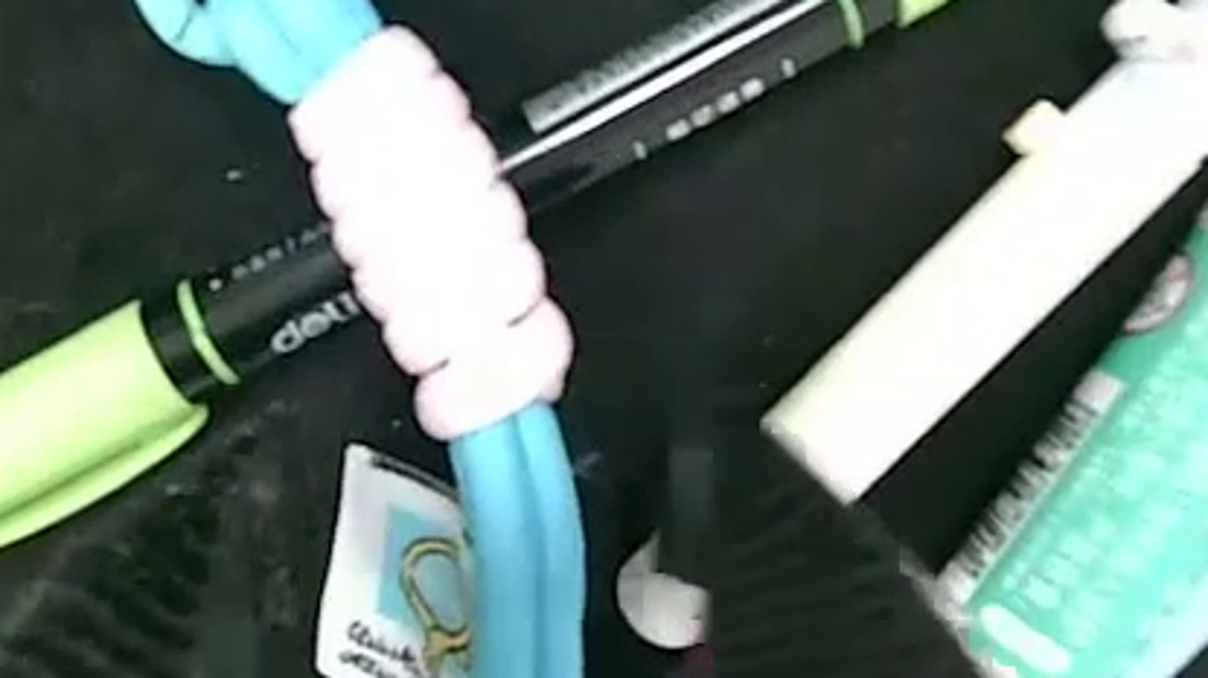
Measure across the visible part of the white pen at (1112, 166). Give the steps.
Real span ≈ 1.3 cm
Opposite edges: (1055, 109), (1155, 210)
Apparent span = √((1155 - 1055)² + (210 - 109)²) = 142 px
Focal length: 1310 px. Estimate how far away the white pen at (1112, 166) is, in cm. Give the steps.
Distance = focal length · real span / apparent span = 1310 · 1.3 / 142 = 12.0 cm
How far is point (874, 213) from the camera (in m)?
0.134
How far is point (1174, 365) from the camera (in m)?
0.132
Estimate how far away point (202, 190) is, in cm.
12.8
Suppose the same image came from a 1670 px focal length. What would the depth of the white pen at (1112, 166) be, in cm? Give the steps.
Distance = focal length · real span / apparent span = 1670 · 1.3 / 142 = 15.3 cm
